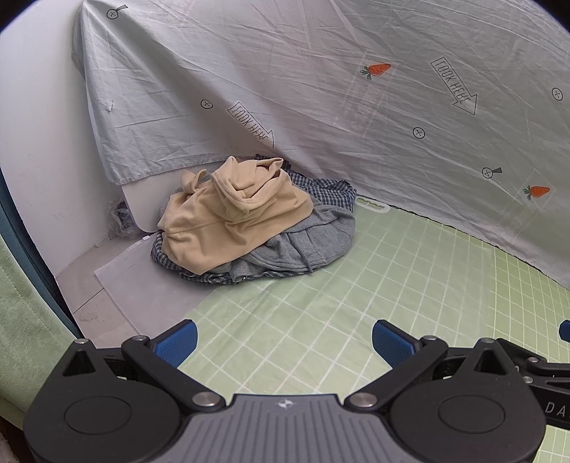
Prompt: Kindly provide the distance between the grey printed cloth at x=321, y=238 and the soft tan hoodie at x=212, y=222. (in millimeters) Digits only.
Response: 188

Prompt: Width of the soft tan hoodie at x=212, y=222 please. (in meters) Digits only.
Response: 0.131

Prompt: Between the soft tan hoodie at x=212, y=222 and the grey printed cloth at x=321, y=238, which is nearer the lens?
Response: soft tan hoodie

